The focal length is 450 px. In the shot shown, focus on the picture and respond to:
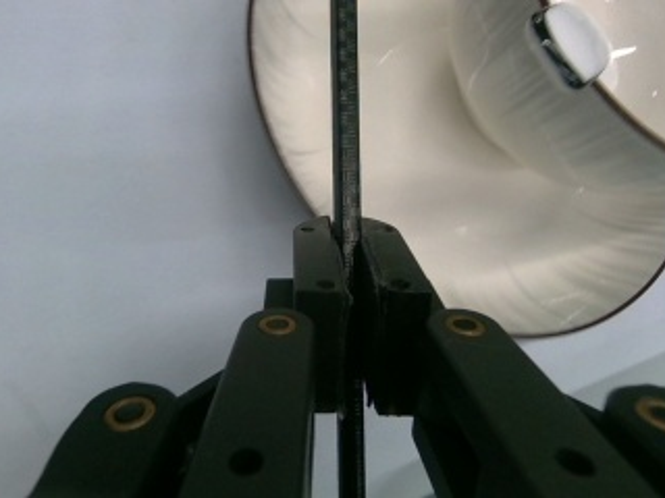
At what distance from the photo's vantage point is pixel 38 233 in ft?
0.429

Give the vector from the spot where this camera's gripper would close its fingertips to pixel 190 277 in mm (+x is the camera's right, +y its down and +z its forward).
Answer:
(-48, 7, 32)

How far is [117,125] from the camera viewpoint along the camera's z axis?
0.144 metres

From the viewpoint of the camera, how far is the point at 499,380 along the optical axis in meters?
0.064

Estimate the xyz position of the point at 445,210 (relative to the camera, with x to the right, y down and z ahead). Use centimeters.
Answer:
(4.3, -1.5, 17.5)

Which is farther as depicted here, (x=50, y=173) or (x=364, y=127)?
(x=364, y=127)

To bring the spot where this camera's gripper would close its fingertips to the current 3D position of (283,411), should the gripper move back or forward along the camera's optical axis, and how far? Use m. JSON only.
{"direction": "back", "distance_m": 0.056}

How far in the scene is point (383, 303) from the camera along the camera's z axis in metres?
0.082

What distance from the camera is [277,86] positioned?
0.489 ft

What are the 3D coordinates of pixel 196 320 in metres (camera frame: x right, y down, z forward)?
(-0.044, 0.023, 0.142)

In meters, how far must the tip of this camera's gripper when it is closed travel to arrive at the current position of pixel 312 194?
0.046

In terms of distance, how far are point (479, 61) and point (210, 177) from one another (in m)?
0.092

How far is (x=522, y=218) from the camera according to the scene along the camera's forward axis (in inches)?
7.36

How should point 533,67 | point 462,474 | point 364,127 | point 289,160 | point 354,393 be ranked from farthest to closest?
point 364,127, point 289,160, point 533,67, point 354,393, point 462,474

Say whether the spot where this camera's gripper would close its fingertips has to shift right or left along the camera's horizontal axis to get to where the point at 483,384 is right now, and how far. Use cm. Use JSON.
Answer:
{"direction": "right", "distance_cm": 1.9}

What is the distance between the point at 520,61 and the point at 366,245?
6.9 cm

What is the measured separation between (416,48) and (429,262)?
3.38 inches

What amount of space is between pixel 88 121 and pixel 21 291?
58 mm

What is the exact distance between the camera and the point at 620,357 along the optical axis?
0.199 metres

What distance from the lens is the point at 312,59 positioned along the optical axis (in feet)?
0.542

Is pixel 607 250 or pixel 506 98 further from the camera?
pixel 607 250

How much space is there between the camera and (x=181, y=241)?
5.71 inches

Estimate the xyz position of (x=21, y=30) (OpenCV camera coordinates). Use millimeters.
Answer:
(-102, -72, 139)

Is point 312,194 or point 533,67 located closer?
point 533,67

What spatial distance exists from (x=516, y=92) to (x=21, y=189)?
149mm

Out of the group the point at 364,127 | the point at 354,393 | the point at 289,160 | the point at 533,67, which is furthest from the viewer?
the point at 364,127

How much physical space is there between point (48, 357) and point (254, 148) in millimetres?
94
